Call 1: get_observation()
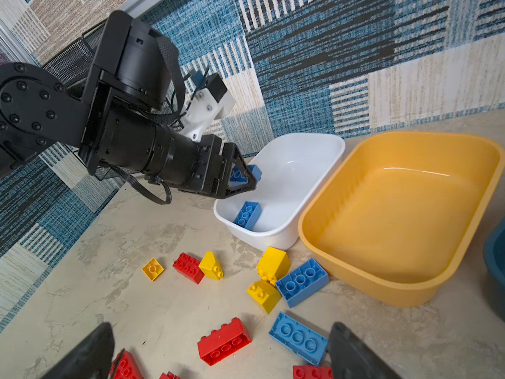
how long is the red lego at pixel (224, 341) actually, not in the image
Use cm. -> 7 centimeters
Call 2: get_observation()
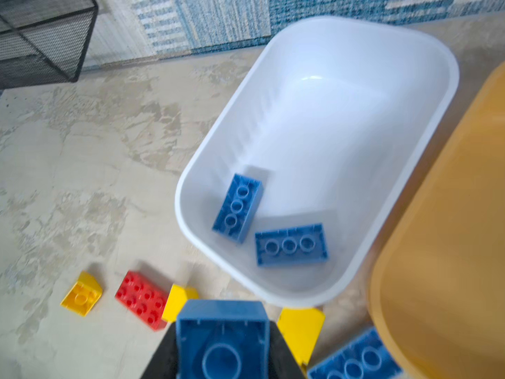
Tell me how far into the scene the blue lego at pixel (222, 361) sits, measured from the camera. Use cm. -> 7 centimeters
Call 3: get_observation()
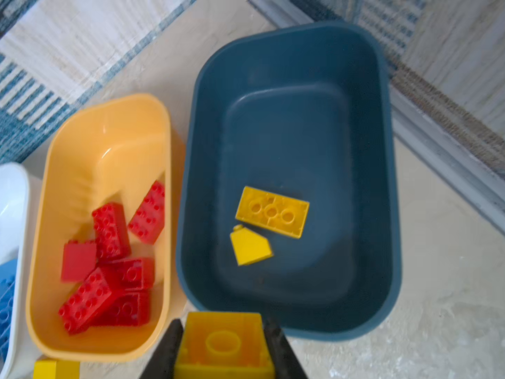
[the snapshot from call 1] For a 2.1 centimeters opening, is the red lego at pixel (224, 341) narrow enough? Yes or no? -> No
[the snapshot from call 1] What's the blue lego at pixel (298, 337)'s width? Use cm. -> 3 centimeters
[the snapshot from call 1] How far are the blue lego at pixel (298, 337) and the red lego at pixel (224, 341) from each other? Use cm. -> 9 centimeters
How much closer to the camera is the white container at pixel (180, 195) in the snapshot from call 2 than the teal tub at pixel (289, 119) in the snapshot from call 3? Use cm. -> 4 centimeters
